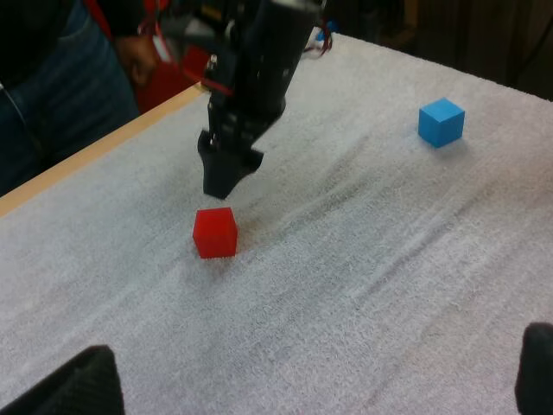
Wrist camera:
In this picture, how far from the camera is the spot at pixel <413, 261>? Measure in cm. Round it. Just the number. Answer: 54
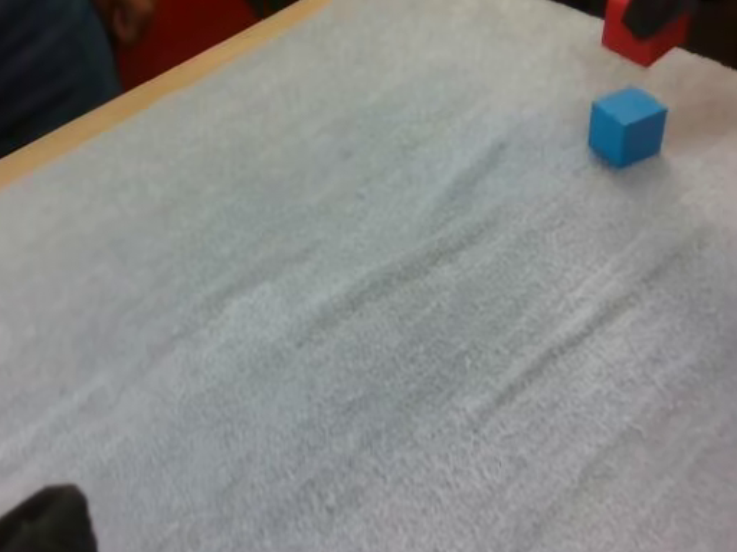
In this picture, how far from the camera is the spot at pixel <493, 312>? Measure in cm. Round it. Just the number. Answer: 57
